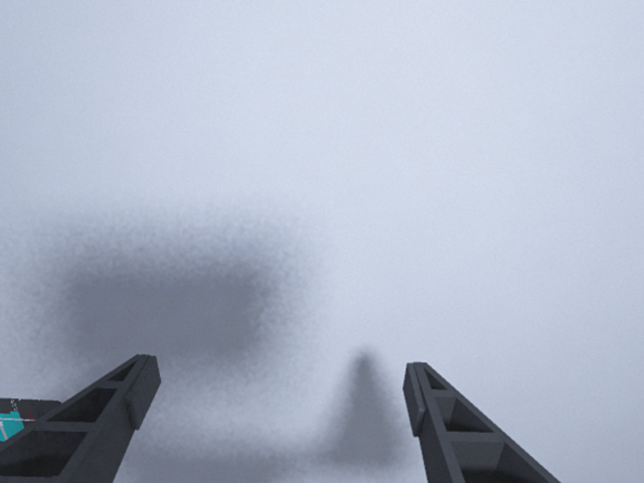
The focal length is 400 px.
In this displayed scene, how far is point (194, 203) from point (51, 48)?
0.066m

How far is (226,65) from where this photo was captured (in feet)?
0.435

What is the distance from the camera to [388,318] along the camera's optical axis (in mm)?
178

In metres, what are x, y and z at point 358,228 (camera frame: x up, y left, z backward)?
(0.005, -0.014, -0.159)

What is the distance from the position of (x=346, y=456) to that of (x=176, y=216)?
0.157 m

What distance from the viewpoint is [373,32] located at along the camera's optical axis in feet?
0.421

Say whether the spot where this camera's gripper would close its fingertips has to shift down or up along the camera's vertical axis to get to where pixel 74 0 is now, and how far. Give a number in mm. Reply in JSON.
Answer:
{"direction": "up", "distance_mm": 115}

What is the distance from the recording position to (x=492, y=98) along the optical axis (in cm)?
13.7

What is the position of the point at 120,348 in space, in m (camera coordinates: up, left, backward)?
(-0.049, 0.093, -0.186)

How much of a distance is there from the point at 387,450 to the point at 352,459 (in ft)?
0.066

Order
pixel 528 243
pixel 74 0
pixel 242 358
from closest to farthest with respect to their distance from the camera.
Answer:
1. pixel 74 0
2. pixel 528 243
3. pixel 242 358

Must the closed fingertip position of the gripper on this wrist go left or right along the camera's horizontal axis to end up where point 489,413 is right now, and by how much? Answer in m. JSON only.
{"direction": "right", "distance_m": 0.097}

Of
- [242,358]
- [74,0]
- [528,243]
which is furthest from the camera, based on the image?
[242,358]

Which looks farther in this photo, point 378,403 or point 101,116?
point 378,403

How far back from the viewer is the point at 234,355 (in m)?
0.188

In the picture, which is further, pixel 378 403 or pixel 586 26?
pixel 378 403

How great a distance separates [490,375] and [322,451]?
0.097 m

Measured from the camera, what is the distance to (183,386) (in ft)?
0.645

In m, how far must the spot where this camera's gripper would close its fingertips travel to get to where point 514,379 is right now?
0.127

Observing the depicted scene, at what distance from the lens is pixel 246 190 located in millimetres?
152

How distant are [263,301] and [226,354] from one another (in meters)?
0.035

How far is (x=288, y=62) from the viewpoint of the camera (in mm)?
132

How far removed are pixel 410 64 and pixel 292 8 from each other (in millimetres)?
41

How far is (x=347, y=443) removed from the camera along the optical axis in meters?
0.215

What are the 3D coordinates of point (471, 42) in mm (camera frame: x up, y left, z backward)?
(64, -48, -129)

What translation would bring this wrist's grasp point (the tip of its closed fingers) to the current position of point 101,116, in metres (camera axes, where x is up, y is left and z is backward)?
(0.084, 0.064, -0.013)

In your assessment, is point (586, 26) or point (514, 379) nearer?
point (586, 26)
